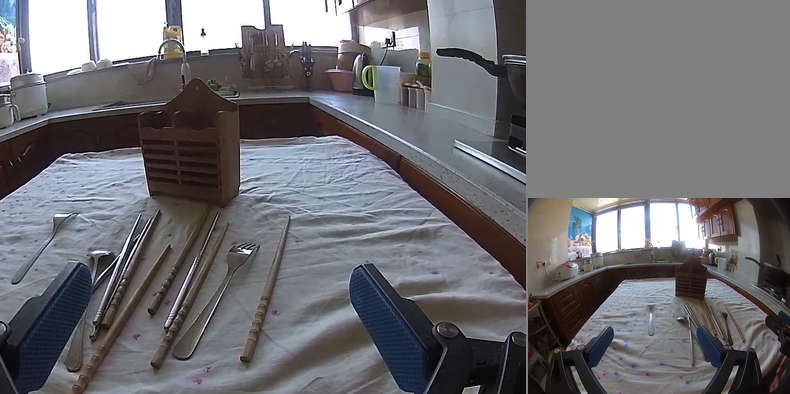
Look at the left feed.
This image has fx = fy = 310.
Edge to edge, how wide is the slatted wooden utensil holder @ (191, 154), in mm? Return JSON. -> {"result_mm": 157}
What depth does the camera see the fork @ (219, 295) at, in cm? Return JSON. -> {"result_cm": 26.7}
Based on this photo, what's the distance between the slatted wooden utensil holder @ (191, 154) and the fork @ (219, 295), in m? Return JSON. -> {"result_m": 0.232}
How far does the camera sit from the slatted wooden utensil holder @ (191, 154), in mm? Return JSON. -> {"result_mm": 448}
